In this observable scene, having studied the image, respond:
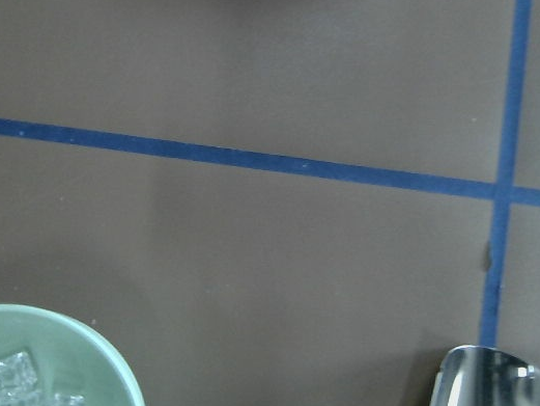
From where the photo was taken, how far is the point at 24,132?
288 mm

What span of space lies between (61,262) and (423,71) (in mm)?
244

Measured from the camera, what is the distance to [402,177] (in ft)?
0.94

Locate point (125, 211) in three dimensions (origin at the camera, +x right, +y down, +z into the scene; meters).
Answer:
(-0.085, 0.005, 0.283)

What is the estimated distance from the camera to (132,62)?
29.2cm

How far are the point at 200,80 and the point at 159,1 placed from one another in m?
0.06

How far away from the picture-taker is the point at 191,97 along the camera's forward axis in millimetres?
290

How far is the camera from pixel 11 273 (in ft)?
0.92

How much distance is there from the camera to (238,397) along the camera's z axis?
10.74 inches

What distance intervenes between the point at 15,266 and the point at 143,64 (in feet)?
0.46

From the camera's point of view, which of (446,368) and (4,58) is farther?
(4,58)

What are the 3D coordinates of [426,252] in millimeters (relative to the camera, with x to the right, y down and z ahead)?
(92, 29, 281)

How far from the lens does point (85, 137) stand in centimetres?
28.7

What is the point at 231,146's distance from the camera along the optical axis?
0.942 feet

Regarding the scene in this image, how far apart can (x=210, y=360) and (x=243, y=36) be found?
0.19 m

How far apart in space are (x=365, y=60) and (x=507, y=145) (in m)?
0.10

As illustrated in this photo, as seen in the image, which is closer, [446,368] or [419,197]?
[446,368]

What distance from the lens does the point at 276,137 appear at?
288 millimetres

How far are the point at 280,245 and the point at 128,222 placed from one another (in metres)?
0.09

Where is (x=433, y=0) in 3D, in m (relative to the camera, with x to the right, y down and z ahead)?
(0.101, -0.124, 0.296)
